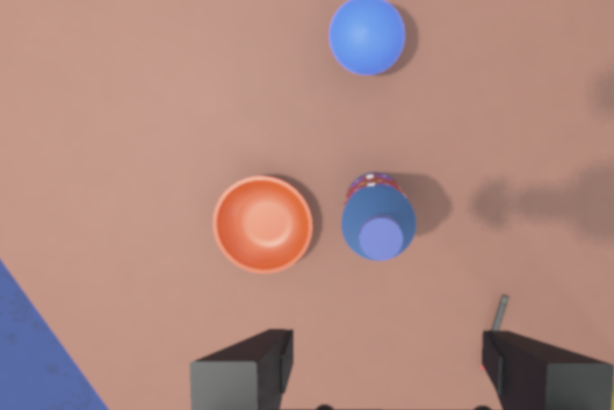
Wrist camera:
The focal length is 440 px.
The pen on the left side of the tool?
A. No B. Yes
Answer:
A
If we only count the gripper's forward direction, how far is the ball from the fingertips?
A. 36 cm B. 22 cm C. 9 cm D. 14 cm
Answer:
B
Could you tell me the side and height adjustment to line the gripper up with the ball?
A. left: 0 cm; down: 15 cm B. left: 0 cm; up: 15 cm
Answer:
B
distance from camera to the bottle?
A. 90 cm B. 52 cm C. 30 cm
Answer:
C
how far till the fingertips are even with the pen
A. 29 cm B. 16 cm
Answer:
A
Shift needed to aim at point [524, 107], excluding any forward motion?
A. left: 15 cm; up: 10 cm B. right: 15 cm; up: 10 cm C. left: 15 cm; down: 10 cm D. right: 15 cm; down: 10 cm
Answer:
B
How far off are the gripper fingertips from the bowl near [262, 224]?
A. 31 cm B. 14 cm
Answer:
A
